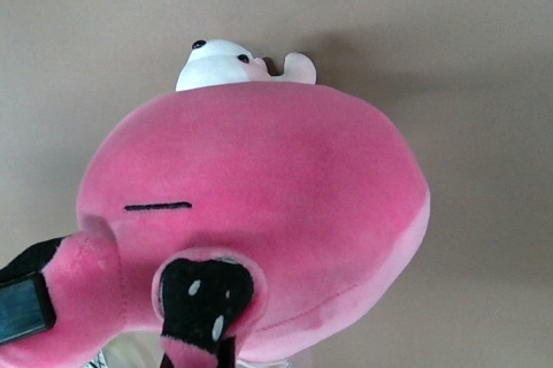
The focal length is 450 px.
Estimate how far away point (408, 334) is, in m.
0.572
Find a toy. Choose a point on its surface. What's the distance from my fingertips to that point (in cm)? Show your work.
Where the fingertips would meet: at (202, 354), depth ~ 16.4 cm
Toy: at (253, 211), depth ~ 16.6 cm
Ahead = object depth - fingertip depth = 16.6 - 16.4 = 0.2 cm
Right of the fingertips ~ 1.9 cm
Down from the fingertips ~ -5.3 cm
Distance = sqrt(ahead**2 + right**2 + down**2) = sqrt(0.2**2 + 1.9**2 + (-5.3)**2) = 5.6 cm
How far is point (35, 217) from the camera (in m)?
0.916
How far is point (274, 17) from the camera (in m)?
0.490
